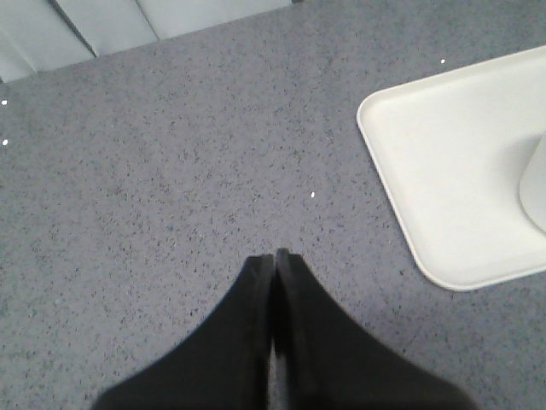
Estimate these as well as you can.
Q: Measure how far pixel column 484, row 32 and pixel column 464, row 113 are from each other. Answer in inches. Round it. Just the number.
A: 5
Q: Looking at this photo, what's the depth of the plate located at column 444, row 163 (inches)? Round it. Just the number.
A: 16
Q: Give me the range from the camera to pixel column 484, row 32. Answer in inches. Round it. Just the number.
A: 19
